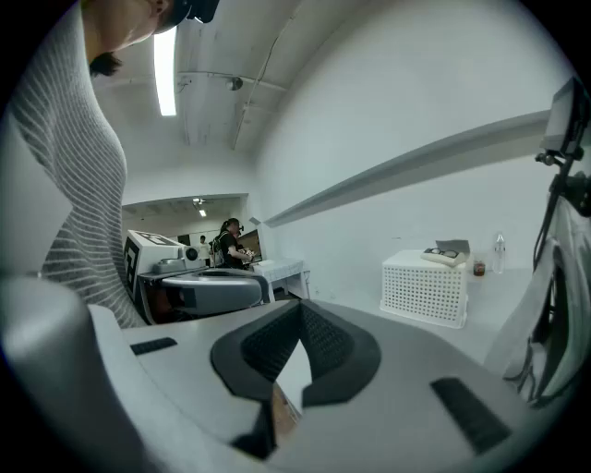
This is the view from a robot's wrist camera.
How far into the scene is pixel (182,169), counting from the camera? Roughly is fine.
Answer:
approximately 6 ft
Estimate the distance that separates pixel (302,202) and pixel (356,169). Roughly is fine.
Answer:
approximately 2 ft
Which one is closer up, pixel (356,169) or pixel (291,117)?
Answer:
pixel (356,169)
